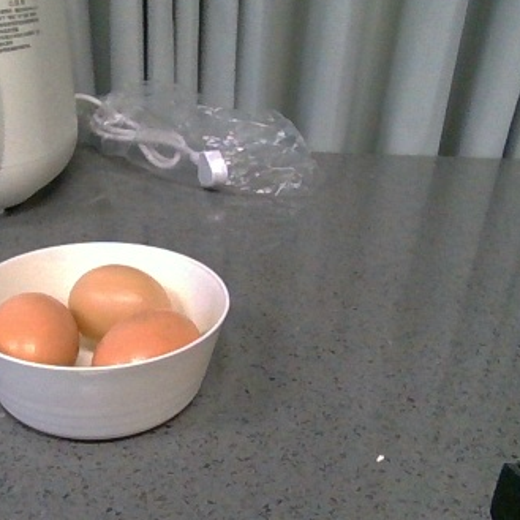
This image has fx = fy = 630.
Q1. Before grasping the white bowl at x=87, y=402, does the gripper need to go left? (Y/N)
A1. Y.

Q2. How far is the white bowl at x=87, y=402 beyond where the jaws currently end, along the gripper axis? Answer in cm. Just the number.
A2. 12.3

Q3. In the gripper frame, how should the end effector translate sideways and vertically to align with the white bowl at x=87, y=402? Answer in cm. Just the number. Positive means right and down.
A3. (-4.2, 7.4)

